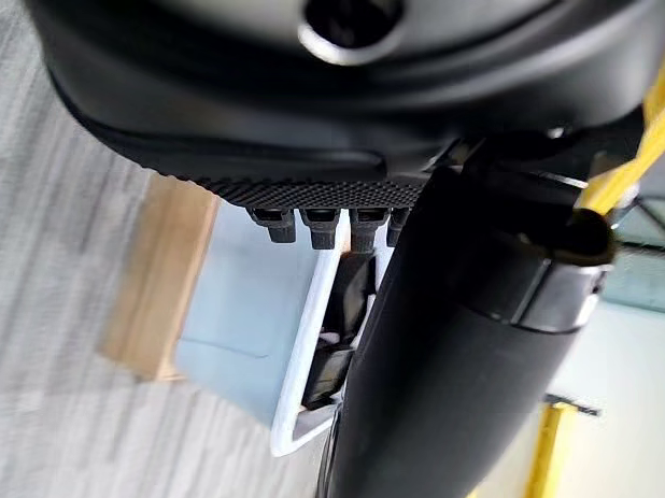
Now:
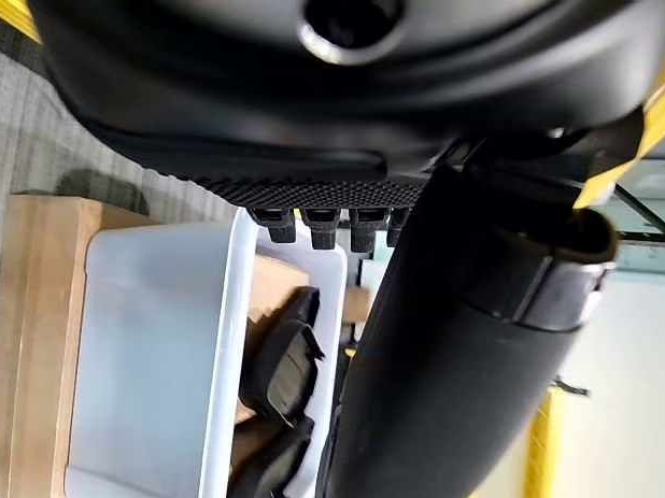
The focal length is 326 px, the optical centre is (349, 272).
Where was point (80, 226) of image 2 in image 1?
hidden
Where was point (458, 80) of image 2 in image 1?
on the gripper
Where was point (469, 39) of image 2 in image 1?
on the gripper
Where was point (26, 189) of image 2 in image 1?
hidden
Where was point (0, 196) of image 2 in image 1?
hidden
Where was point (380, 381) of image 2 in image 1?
on the gripper
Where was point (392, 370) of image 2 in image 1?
on the gripper
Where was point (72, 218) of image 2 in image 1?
hidden
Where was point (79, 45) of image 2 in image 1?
on the gripper
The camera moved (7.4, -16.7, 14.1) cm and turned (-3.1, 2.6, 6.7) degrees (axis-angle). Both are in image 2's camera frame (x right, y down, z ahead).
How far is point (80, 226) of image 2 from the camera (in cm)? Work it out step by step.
In image 1: hidden, so can't triangulate
Estimated depth ≈ 50.1 cm
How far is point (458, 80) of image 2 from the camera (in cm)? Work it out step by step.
In image 1: it moves with the camera, so can't triangulate
Estimated depth ≈ 4.6 cm
